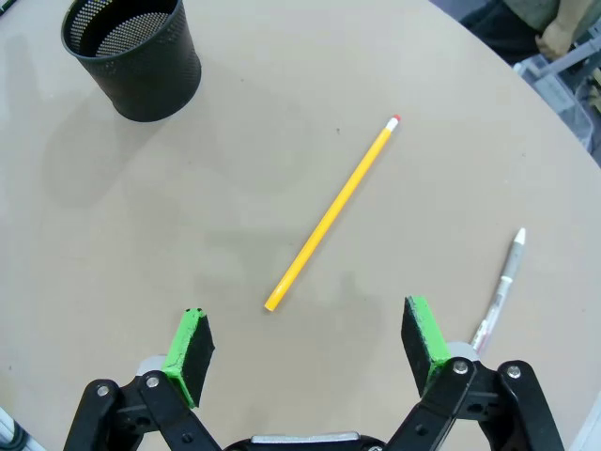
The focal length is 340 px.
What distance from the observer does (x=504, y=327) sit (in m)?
0.267

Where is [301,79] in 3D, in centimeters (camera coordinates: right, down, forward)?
(0.1, -12.6, 26.0)

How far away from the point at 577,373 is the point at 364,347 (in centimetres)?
29.0

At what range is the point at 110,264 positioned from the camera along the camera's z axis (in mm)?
227

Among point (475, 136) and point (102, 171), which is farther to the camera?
point (475, 136)

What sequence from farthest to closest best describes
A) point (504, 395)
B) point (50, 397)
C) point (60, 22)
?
point (60, 22) → point (50, 397) → point (504, 395)

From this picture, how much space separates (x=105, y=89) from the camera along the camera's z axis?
19.3 centimetres

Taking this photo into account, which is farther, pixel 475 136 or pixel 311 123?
pixel 475 136

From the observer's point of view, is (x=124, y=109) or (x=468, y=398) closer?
(x=468, y=398)

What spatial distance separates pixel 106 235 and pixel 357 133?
0.210 m

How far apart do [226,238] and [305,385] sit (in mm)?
125

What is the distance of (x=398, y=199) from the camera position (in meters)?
0.262

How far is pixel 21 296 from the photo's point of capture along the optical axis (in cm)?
21.1

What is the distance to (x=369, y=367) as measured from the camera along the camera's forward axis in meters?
0.247

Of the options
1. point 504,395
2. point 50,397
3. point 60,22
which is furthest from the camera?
point 60,22

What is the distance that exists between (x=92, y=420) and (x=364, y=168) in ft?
0.771

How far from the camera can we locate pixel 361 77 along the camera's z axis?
0.267 m

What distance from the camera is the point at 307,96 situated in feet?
0.850

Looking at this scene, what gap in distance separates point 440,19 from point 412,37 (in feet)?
0.178

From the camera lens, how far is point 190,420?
0.073 m

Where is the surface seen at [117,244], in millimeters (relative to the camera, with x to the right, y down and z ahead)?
(-136, 8, 229)

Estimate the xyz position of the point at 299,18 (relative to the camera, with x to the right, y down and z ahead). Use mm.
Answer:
(-2, -194, 265)

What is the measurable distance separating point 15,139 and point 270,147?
0.237m
